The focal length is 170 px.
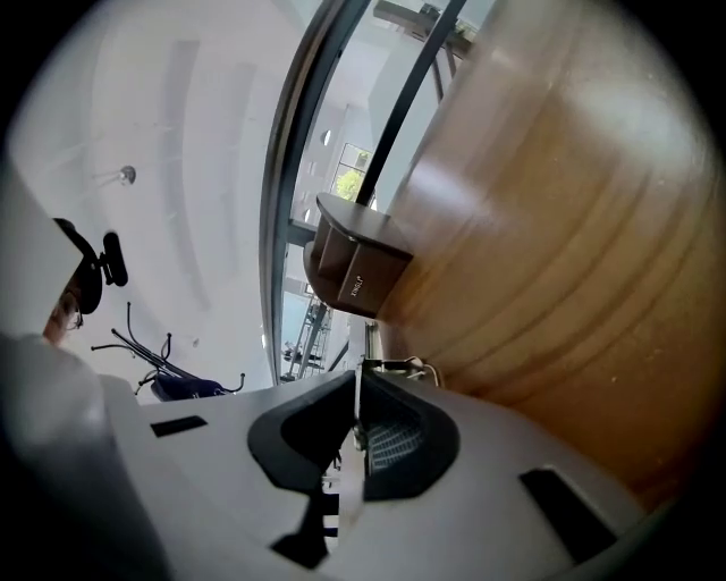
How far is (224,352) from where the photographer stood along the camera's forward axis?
349.6cm

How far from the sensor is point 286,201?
1.216 ft

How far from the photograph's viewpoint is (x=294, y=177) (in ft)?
1.087

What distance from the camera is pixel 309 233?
1.449 feet

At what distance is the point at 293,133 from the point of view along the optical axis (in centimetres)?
26.5

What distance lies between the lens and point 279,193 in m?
0.356

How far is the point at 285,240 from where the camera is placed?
435 mm

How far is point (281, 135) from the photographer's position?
258 mm
